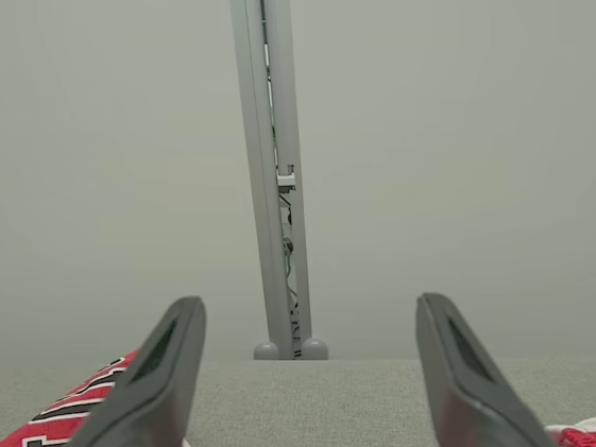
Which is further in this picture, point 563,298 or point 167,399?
point 563,298

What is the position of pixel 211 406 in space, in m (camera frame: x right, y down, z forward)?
(-0.067, 0.144, 0.411)

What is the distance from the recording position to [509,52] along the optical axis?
61.5 cm

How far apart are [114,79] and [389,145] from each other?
1.200 feet

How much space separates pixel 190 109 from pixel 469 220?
0.394 metres

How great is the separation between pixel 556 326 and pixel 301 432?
49.7 cm

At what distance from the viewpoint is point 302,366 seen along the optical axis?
464 mm

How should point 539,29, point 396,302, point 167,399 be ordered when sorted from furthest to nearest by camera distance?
point 396,302, point 539,29, point 167,399

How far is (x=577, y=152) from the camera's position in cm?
63.9

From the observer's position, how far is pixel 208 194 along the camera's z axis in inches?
28.16

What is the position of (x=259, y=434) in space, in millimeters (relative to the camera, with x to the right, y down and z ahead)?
(-27, 149, 367)

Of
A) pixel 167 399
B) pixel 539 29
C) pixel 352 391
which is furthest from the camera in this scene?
pixel 539 29

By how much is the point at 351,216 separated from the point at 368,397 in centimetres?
33.8

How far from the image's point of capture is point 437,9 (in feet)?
2.008

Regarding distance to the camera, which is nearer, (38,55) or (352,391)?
(352,391)

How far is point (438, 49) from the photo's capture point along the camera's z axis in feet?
2.055

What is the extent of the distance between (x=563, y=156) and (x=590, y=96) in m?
0.077

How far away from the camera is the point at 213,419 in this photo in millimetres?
389

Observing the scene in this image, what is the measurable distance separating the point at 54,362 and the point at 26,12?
0.502 metres

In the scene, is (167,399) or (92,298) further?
(92,298)

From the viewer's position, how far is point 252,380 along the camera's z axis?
0.447 metres

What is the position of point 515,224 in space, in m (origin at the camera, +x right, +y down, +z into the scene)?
(0.285, 0.002, 0.681)

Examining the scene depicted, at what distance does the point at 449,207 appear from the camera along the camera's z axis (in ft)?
2.256
